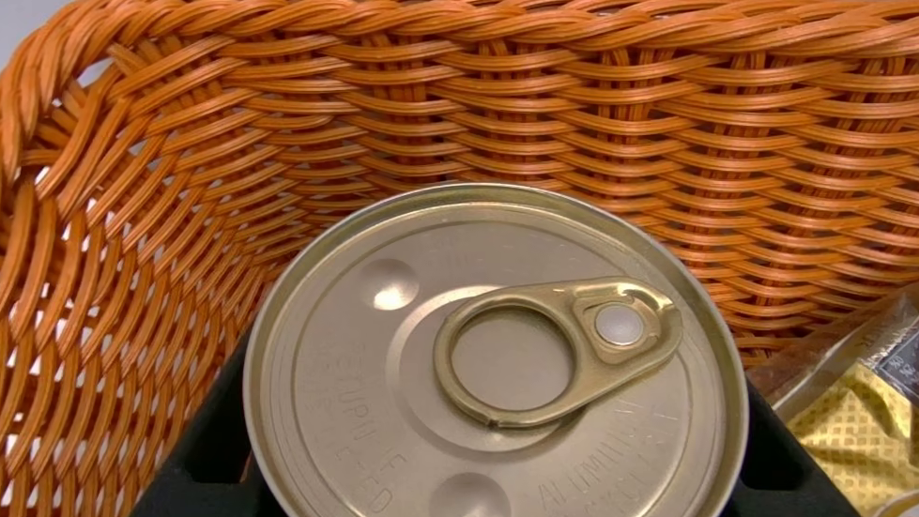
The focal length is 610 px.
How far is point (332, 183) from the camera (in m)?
0.18
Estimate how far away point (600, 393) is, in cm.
7.7
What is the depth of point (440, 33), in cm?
13.8
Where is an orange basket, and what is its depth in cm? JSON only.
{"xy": [779, 125], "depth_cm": 13.8}
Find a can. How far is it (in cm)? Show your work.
Location: (496, 392)
Edges: (245, 401), (745, 401)
Size in pixels = 745 − 245 = 500 px
True size ≈ 6.6 cm
Depth = focal length × true size / size in pixels = 610 × 6.6 / 500 = 8.1 cm
